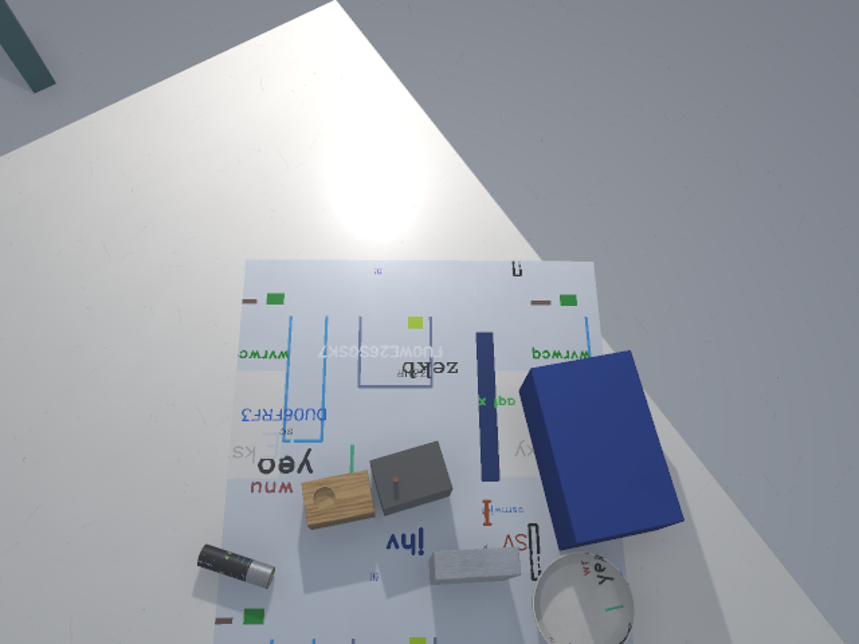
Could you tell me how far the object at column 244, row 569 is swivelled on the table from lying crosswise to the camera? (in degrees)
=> 17
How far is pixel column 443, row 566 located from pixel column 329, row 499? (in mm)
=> 142
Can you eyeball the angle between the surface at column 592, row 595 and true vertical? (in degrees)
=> 90
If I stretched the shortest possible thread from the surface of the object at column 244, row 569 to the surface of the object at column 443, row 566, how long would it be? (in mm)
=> 146
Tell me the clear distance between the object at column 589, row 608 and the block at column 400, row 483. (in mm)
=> 112
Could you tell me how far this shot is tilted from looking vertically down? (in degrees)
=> 22
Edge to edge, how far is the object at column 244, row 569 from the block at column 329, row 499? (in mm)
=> 47
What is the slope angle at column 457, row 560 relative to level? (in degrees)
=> 0
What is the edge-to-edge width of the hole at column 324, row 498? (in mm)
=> 20
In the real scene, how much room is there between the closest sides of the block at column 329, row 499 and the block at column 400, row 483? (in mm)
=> 4
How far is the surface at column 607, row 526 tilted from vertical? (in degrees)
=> 90
